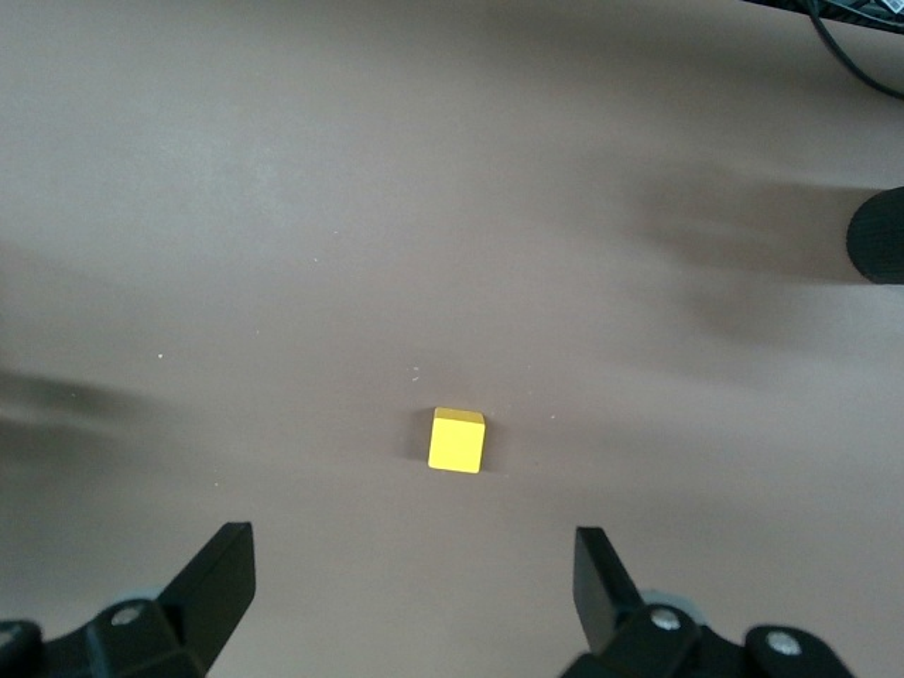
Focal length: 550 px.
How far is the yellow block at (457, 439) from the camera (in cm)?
52.2
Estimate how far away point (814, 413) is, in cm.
57.0
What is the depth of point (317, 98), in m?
0.534
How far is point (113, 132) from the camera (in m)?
0.537
